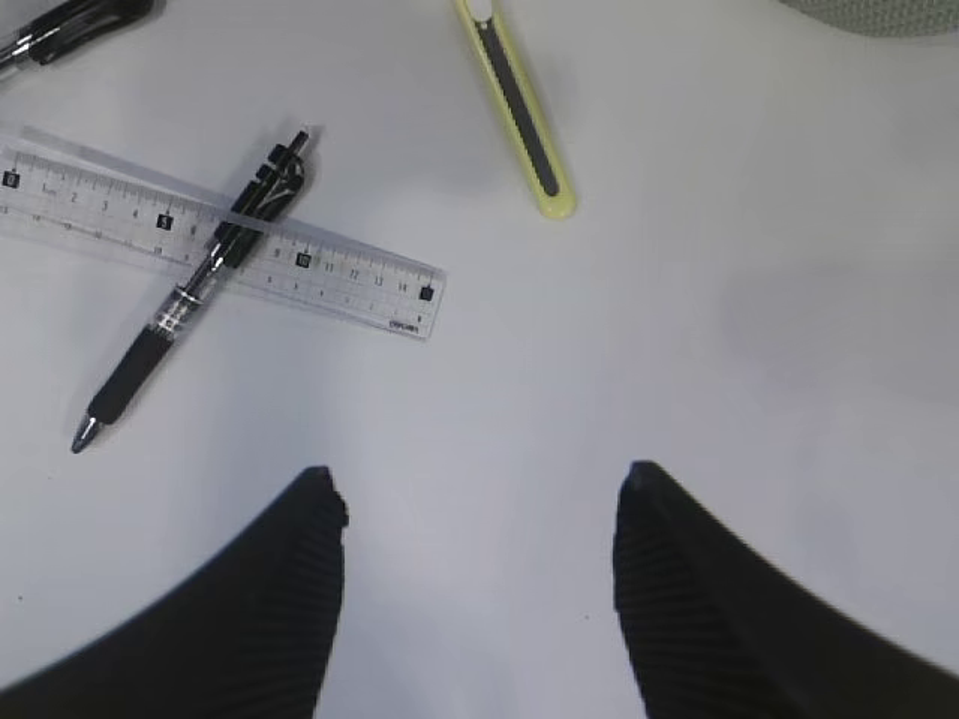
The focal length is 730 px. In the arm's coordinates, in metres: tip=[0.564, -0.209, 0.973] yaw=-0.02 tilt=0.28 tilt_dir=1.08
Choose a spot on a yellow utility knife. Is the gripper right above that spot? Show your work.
Yellow utility knife: at (511, 89)
Where the gripper would land: (409, 316)
Error right in the image ~ 0.041 m
Error up in the image ~ 0.089 m
Image right, in the arm's axes = (cos(yaw), sin(yaw)) = (cos(-0.02), sin(-0.02)) = (1.000, -0.020)
Image up, in the arm's axes = (-sin(yaw), cos(yaw)) = (0.020, 1.000)
Move = error right * image right + error up * image up = 0.041 * (1.000, -0.020) + 0.089 * (0.020, 1.000) = (0.043, 0.088) m
New position = tip + move = (0.564, -0.209) + (0.043, 0.088) = (0.607, -0.121) m
Distance to move = sqrt(0.043**2 + 0.088**2) = 0.098 m
Lined up (within 0.02 m)? 0.098 >= 0.02, so no
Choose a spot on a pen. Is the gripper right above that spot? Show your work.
Pen: at (271, 193)
Where the gripper would land: (409, 316)
Error right in the image ~ -0.051 m
Error up in the image ~ 0.049 m
Image right, in the arm's axes = (cos(yaw), sin(yaw)) = (cos(-0.02), sin(-0.02)) = (1.000, -0.020)
Image up, in the arm's axes = (-sin(yaw), cos(yaw)) = (0.020, 1.000)
Move = error right * image right + error up * image up = -0.051 * (1.000, -0.020) + 0.049 * (0.020, 1.000) = (-0.050, 0.050) m
New position = tip + move = (0.564, -0.209) + (-0.050, 0.050) = (0.514, -0.159) m
Distance to move = sqrt((-0.050)**2 + 0.050**2) = 0.071 m
Lined up (within 0.02 m)? 0.071 >= 0.02, so no
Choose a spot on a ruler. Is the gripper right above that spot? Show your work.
Ruler: at (68, 205)
Where the gripper would land: (409, 316)
Error right in the image ~ -0.119 m
Error up in the image ~ 0.044 m
Image right, in the arm's axes = (cos(yaw), sin(yaw)) = (cos(-0.02), sin(-0.02)) = (1.000, -0.020)
Image up, in the arm's axes = (-sin(yaw), cos(yaw)) = (0.020, 1.000)
Move = error right * image right + error up * image up = -0.119 * (1.000, -0.020) + 0.044 * (0.020, 1.000) = (-0.118, 0.046) m
New position = tip + move = (0.564, -0.209) + (-0.118, 0.046) = (0.446, -0.163) m
Distance to move = sqrt((-0.118)**2 + 0.046**2) = 0.127 m
Lined up (within 0.02 m)? 0.127 >= 0.02, so no
